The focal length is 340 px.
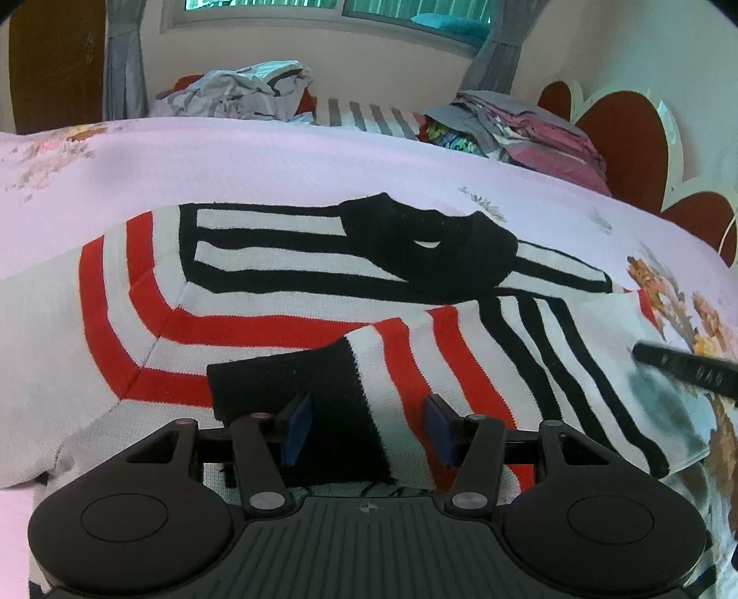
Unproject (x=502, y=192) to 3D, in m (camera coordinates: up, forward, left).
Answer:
(0.143, 0.357, -0.152)

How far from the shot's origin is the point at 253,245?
20.4 centimetres

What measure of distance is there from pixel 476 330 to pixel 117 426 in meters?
0.195

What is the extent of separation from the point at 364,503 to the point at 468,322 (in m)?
0.154

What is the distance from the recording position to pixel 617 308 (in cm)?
24.8

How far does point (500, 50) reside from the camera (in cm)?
122.4

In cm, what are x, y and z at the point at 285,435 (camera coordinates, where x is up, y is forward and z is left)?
(-3.6, 9.6, 2.6)

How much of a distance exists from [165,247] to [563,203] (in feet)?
1.497

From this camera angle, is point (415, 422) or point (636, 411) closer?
point (415, 422)

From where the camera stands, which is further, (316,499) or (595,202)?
(595,202)

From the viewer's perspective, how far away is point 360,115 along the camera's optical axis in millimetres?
1274

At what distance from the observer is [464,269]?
23.6cm

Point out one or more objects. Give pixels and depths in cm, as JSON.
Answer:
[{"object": "small knit sweater", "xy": [286, 295], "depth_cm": 18.4}]

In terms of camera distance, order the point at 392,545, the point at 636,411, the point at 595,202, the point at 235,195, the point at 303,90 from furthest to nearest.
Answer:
1. the point at 303,90
2. the point at 595,202
3. the point at 235,195
4. the point at 636,411
5. the point at 392,545

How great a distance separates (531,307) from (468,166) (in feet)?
0.806

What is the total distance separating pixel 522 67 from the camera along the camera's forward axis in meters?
1.303

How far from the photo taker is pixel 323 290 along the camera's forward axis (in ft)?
0.634

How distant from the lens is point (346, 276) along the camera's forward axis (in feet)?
0.670
